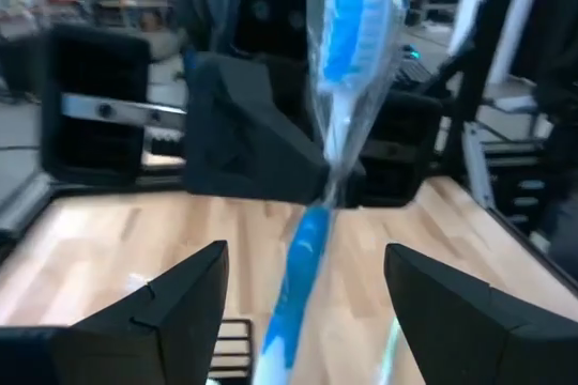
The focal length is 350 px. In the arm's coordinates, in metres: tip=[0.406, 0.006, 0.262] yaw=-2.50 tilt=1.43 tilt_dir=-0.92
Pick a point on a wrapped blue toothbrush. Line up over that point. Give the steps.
Wrapped blue toothbrush: at (299, 246)
Going straight down, the gripper lands at: (308, 256)
Gap right in the image ≈ -0.003 m
Gap up in the image ≈ -0.004 m
Image right, in the arm's axes = (cos(yaw), sin(yaw)) = (cos(-2.50), sin(-2.50)) = (-0.801, -0.598)
Image up, in the arm's axes = (-sin(yaw), cos(yaw)) = (0.598, -0.801)
Move = gap right × image right + gap up × image up = -0.003 × (-0.801, -0.598) + (-0.004) × (0.598, -0.801) = (0.000, 0.005) m
New position = tip + move = (0.406, 0.006) + (0.000, 0.005) = (0.406, 0.011) m
Length of the move = √(0.000² + 0.005²) = 0.005 m
Lined up before moving (within 0.02 m)? 0.005 < 0.02, so yes
